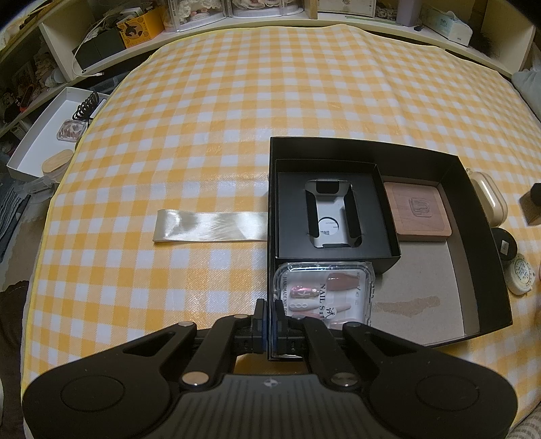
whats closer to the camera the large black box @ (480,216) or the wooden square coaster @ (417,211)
The large black box.
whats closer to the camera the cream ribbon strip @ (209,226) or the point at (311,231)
The point at (311,231).
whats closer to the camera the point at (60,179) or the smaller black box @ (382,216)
The smaller black box @ (382,216).
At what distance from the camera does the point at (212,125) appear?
~29.3cm.
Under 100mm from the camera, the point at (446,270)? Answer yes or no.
No.
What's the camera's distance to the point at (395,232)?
~19.2cm.
